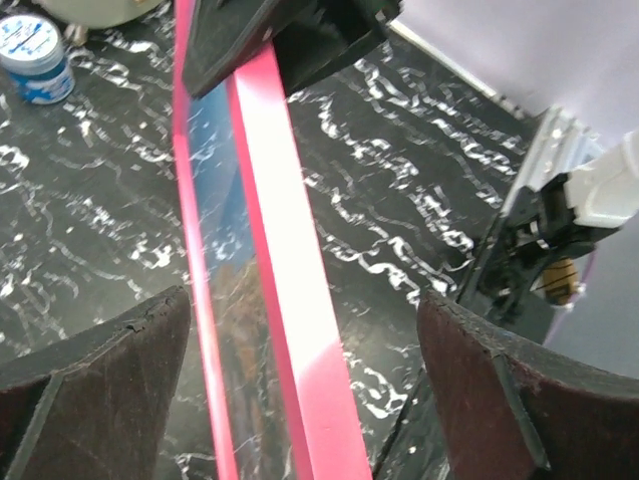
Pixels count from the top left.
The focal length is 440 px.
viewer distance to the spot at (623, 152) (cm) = 41
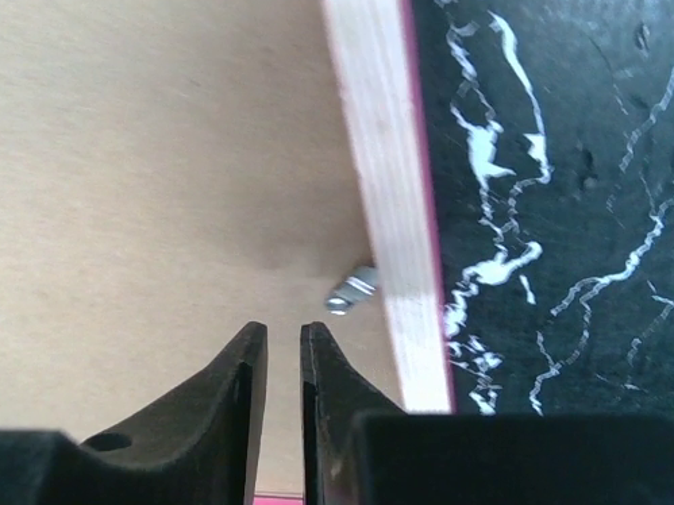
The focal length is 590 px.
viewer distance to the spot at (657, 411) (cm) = 20
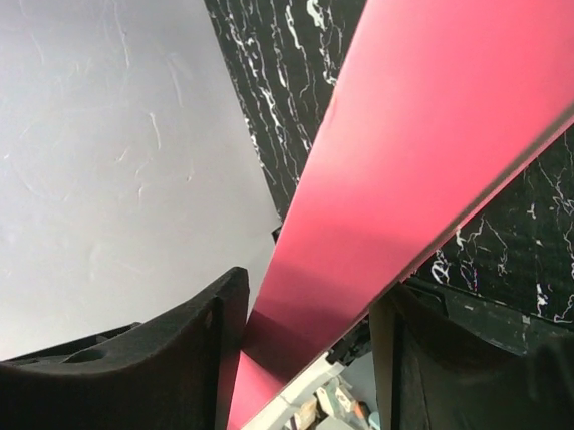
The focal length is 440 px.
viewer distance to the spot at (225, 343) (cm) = 11
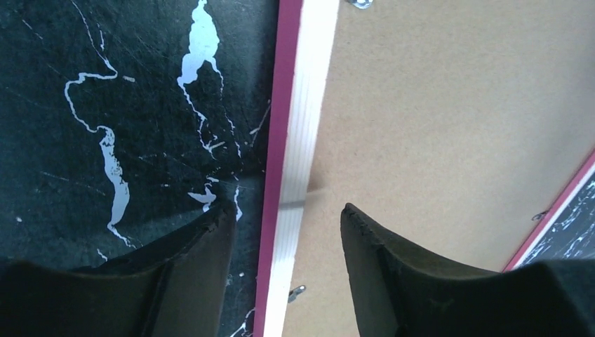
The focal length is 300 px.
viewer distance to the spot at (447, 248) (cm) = 27
